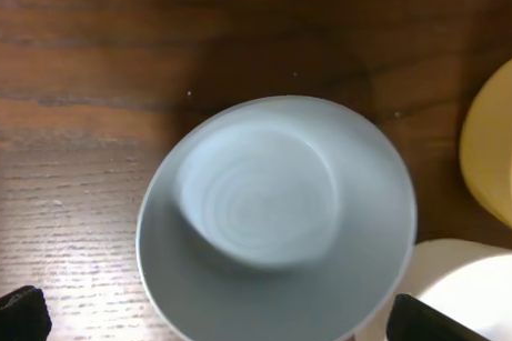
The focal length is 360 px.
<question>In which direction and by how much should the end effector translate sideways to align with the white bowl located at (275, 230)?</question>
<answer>Right by 0.035 meters.</answer>
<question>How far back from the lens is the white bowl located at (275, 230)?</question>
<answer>0.199 meters.</answer>
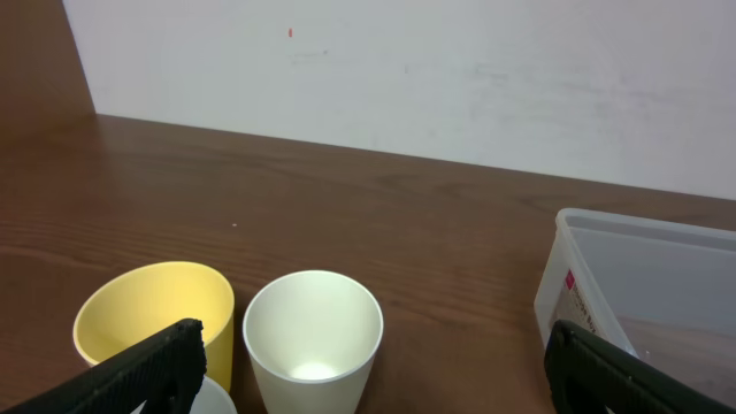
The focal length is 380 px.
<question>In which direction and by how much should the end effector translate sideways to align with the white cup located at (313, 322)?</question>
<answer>Left by 0.038 meters.</answer>
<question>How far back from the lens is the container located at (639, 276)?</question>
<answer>0.321 meters.</answer>
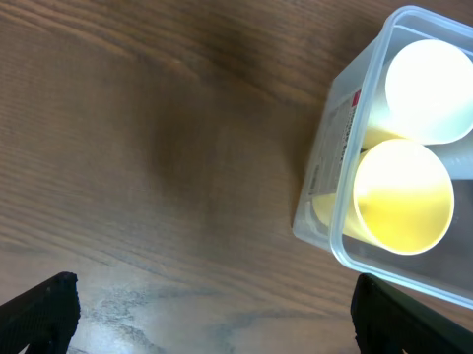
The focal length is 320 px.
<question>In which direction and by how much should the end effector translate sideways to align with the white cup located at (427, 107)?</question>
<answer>Right by 0.154 meters.</answer>
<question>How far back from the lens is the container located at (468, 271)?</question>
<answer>0.311 meters.</answer>
